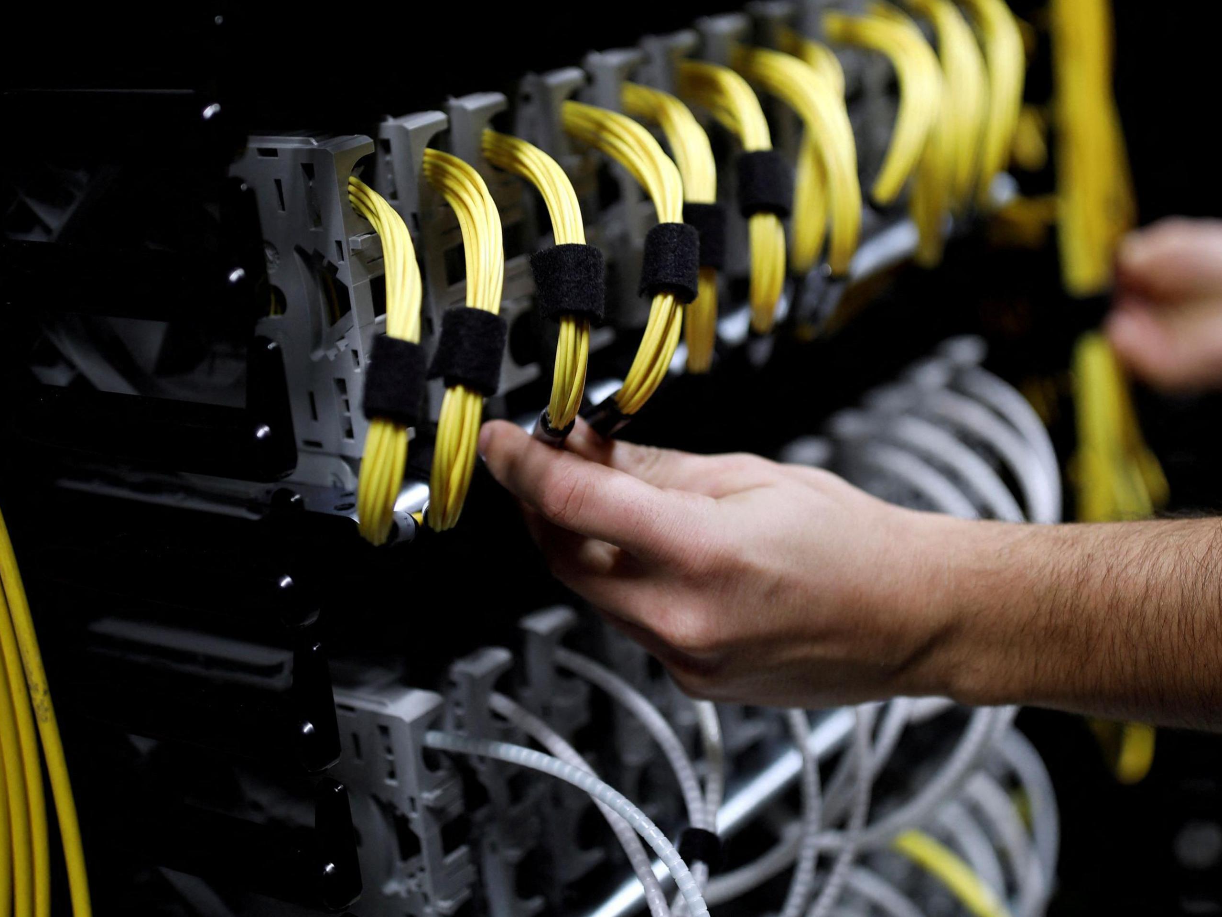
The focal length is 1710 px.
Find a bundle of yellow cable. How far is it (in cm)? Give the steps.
Position in the image: (480, 297)
Edge pixels: (450, 528), (469, 164)
Span in pixels = sqrt((469 - 450)**2 + (528 - 164)**2) = 364 px
Physical span ~ 10.1 cm
Depth = focal length * physical span / span in pixels = 1710 * 10.1 / 364 = 47.4 cm
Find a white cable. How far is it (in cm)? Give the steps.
Position in the image: (854, 807)
Edge pixels: (827, 916), (876, 703)
Span in pixels = sqrt((876 - 827)**2 + (916 - 703)**2) = 219 px
Physical span ~ 8.1 cm
Depth = focal length * physical span / span in pixels = 1710 * 8.1 / 219 = 63.2 cm
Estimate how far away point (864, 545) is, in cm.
53.7
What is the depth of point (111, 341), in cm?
52.7
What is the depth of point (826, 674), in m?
0.545
